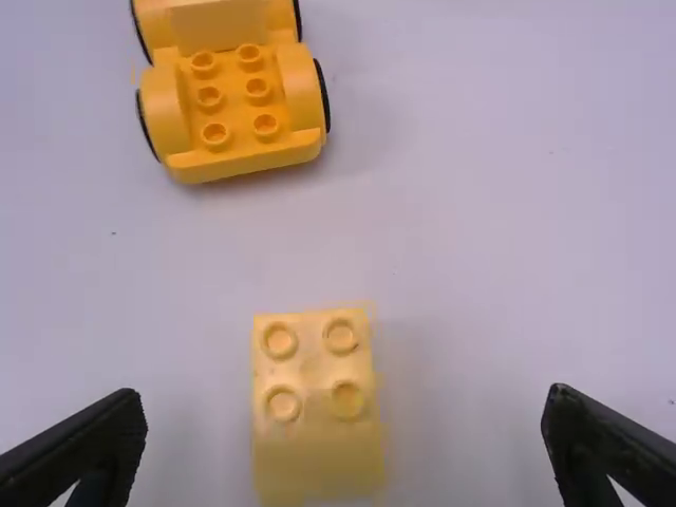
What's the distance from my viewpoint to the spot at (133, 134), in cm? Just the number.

15.8

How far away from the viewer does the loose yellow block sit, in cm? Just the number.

10.1

